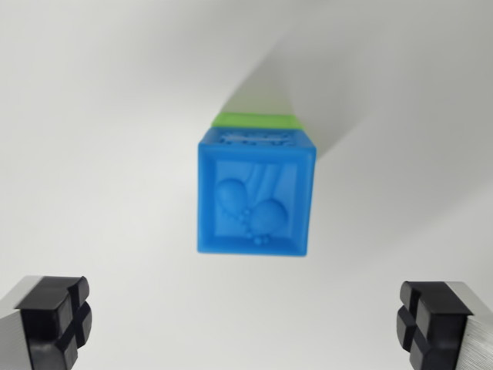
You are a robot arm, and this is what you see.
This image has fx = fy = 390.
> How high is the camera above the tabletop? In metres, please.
0.274
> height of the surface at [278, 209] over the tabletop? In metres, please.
0.101
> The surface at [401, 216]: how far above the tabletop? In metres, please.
0.000
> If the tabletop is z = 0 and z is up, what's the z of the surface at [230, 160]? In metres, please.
0.102
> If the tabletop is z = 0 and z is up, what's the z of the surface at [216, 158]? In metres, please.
0.103
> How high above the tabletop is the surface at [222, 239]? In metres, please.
0.104
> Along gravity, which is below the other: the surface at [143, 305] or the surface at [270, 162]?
surface at [143, 305]
